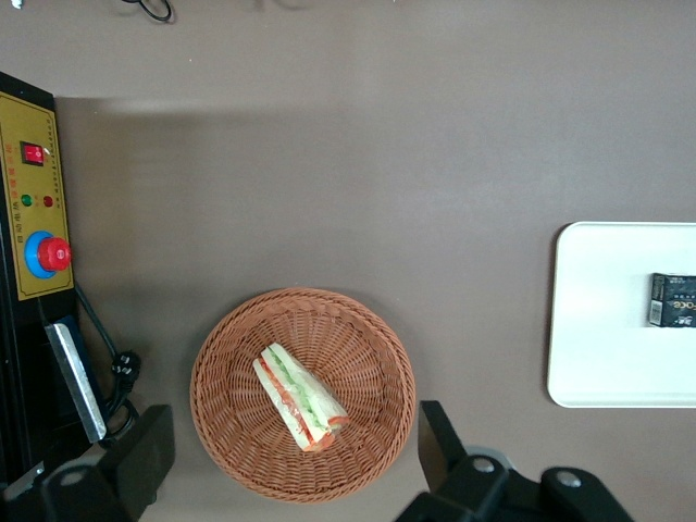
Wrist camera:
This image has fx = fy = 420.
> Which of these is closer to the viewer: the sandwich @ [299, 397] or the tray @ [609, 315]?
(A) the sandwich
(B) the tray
A
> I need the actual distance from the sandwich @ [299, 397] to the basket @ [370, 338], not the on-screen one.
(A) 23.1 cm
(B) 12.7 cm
B
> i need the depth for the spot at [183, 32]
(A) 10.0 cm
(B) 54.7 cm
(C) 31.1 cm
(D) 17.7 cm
B
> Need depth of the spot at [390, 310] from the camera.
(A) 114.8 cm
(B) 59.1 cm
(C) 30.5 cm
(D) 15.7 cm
B
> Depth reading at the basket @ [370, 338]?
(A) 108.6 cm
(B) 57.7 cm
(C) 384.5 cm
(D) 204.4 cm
B
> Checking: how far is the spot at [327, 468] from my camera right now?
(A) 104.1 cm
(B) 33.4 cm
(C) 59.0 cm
C
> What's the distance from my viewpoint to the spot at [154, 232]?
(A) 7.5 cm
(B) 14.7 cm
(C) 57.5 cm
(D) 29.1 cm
C
